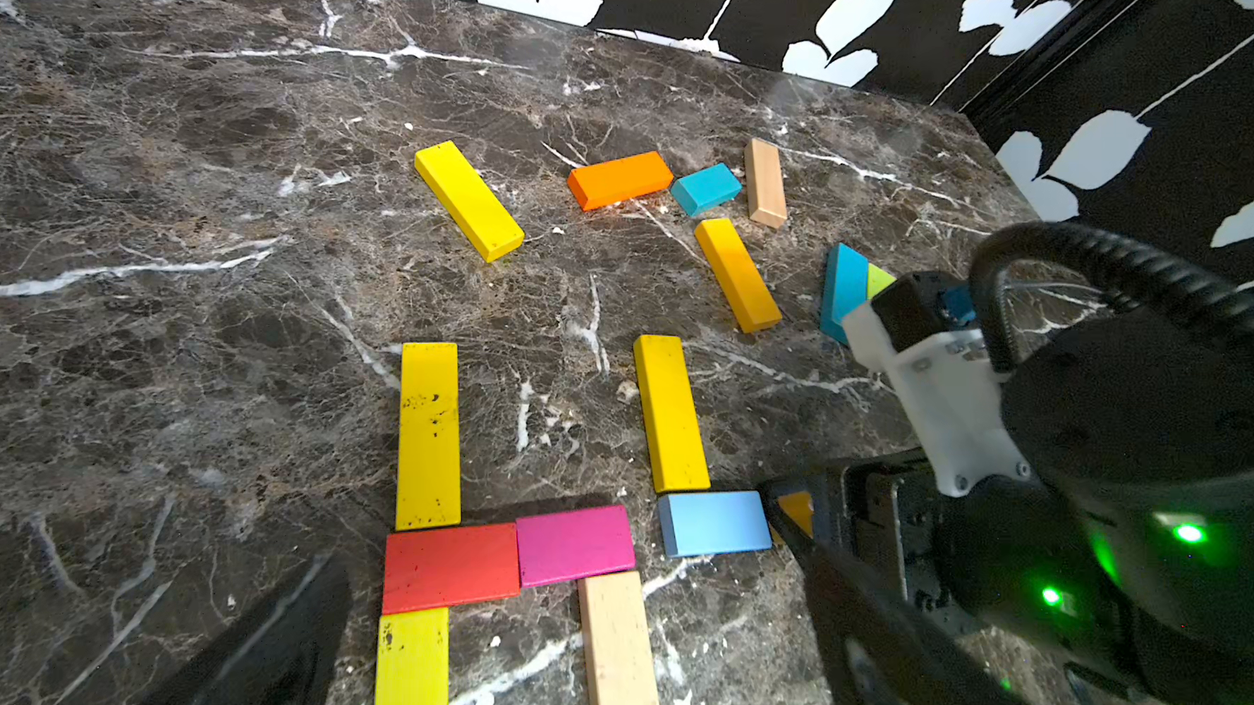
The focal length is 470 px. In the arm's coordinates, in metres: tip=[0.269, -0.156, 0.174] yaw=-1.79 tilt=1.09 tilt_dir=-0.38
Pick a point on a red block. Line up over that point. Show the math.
Red block: pixel (448, 567)
Where the gripper would land: (468, 610)
Offset right in the image ≈ -0.012 m
Offset up in the image ≈ 0.015 m
Image right, in the arm's axes = (cos(yaw), sin(yaw)) = (cos(-1.79), sin(-1.79)) = (-0.217, -0.976)
Image up, in the arm's axes = (-sin(yaw), cos(yaw)) = (0.976, -0.217)
Move = offset right × image right + offset up × image up = -0.012 × (-0.217, -0.976) + 0.015 × (0.976, -0.217) = (0.017, 0.008) m
New position = tip + move = (0.269, -0.156) + (0.017, 0.008) = (0.286, -0.148) m
Length of the move = √(0.017² + 0.008²) = 0.019 m
Lined up already (within 0.02 m)? 0.019 < 0.02, so yes
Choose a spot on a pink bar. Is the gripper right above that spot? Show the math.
Pink bar: pixel (580, 543)
Where the gripper would land: (468, 610)
Offset right in the image ≈ 0.050 m
Offset up in the image ≈ 0.027 m
Image right, in the arm's axes = (cos(yaw), sin(yaw)) = (cos(-1.79), sin(-1.79)) = (-0.217, -0.976)
Image up, in the arm's axes = (-sin(yaw), cos(yaw)) = (0.976, -0.217)
Move = offset right × image right + offset up × image up = 0.050 × (-0.217, -0.976) + 0.027 × (0.976, -0.217) = (0.016, -0.055) m
New position = tip + move = (0.269, -0.156) + (0.016, -0.055) = (0.285, -0.211) m
Length of the move = √(0.016² + (-0.055)²) = 0.057 m
Lined up (within 0.02 m)? 0.057 ≥ 0.02, so no
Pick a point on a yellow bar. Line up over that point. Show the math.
Yellow bar: pixel (495, 235)
Where the gripper would land: (468, 610)
Offset right in the image ≈ -0.009 m, after correcting for the viewing angle (in raw pixels, the point is right of the landing spot)
Offset up in the image ≈ 0.198 m
Image right, in the arm's axes = (cos(yaw), sin(yaw)) = (cos(-1.79), sin(-1.79)) = (-0.217, -0.976)
Image up, in the arm's axes = (-sin(yaw), cos(yaw)) = (0.976, -0.217)
Move = offset right × image right + offset up × image up = -0.009 × (-0.217, -0.976) + 0.198 × (0.976, -0.217) = (0.195, -0.034) m
New position = tip + move = (0.269, -0.156) + (0.195, -0.034) = (0.464, -0.190) m
Length of the move = √(0.195² + (-0.034)²) = 0.198 m
Lined up already (within 0.02 m)? 0.198 ≥ 0.02, so no
